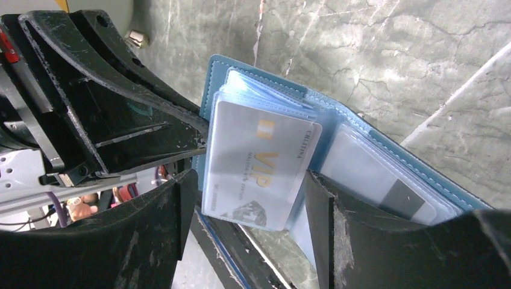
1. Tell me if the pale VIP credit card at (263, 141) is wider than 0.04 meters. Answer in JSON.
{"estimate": true}
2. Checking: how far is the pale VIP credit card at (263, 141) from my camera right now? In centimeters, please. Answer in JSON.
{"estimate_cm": 12.8}
